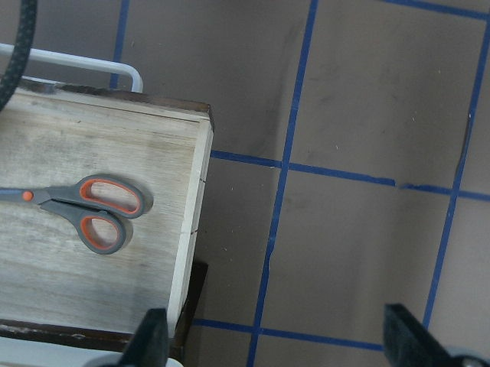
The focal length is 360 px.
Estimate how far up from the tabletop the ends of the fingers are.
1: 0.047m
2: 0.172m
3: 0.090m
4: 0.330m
4
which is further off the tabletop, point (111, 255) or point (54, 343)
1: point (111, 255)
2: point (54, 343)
2
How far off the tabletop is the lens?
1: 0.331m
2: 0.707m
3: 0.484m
3
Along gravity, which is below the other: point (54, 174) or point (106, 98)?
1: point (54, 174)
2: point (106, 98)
1
